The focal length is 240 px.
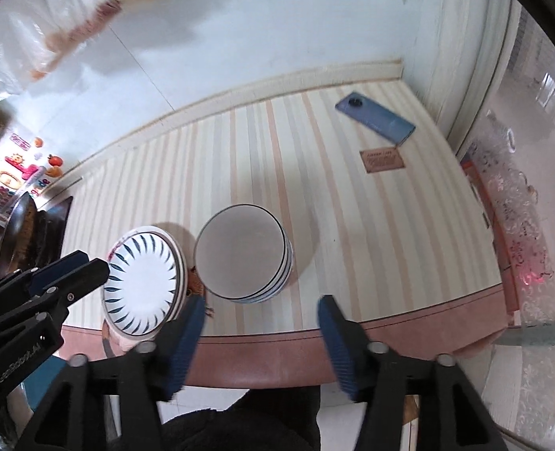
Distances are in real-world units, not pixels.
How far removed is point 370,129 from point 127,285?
22.12 inches

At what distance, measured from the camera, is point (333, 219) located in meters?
0.382

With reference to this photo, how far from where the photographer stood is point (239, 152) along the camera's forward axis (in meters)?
0.475

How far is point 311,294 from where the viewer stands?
0.346 m

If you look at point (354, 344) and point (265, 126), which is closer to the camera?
point (354, 344)

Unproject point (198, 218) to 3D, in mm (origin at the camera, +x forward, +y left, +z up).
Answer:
(437, 147, 14)

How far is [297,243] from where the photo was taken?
0.380m

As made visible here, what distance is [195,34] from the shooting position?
0.347 m

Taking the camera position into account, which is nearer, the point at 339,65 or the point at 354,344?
the point at 354,344

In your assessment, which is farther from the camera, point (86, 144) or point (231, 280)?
point (86, 144)

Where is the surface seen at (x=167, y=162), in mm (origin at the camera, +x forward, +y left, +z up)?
(517, 255, 149)

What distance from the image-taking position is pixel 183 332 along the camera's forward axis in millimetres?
82

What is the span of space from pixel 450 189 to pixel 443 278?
0.160 meters

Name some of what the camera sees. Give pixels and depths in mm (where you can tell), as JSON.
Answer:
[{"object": "dark wok", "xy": [20, 230]}, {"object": "striped table", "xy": [341, 213], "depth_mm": 383}, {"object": "small brown card", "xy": [382, 160], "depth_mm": 402}, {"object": "blue phone", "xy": [375, 119], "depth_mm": 434}]

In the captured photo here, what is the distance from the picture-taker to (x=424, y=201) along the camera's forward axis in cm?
35.8

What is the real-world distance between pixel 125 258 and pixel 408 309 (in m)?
0.500

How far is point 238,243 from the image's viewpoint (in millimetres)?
285

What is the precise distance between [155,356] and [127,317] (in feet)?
1.276
